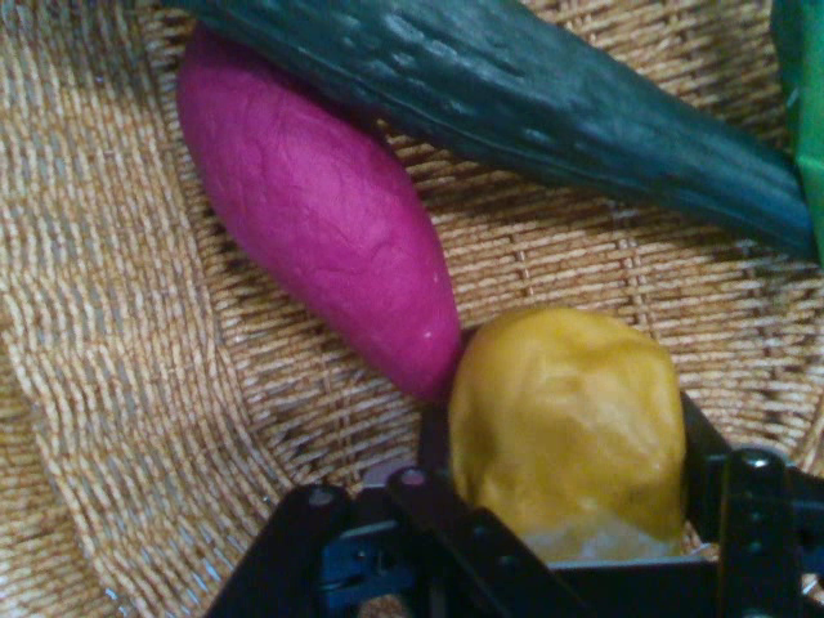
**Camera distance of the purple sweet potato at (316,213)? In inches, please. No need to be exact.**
7

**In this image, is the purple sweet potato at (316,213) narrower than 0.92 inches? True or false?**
False.

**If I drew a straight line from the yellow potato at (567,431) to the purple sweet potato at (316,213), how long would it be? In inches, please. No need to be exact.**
3

